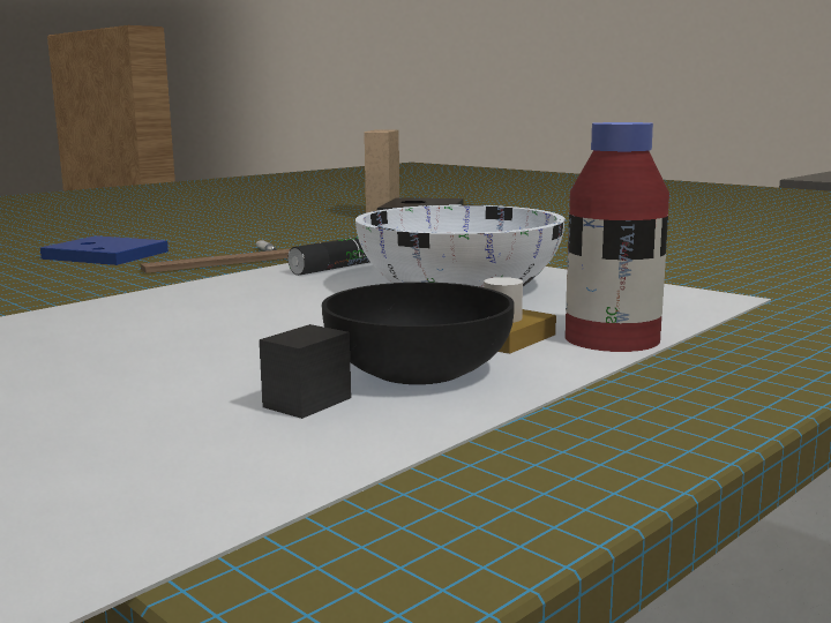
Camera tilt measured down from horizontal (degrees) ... 14°
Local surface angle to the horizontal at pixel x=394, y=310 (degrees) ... 68°
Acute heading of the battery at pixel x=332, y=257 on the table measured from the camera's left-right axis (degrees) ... 45°
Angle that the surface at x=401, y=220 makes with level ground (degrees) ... 79°
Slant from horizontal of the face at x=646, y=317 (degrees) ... 89°
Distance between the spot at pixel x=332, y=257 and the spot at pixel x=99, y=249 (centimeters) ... 20 cm
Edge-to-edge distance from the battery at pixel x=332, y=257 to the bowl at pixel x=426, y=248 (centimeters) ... 4 cm
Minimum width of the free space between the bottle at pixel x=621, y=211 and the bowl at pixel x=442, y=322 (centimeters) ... 5 cm
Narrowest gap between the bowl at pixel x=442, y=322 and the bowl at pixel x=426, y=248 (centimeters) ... 7 cm
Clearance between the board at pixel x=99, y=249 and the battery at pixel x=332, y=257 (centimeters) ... 15 cm
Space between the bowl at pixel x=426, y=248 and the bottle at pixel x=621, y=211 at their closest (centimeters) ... 6 cm
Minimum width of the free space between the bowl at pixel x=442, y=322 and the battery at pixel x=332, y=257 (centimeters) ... 19 cm
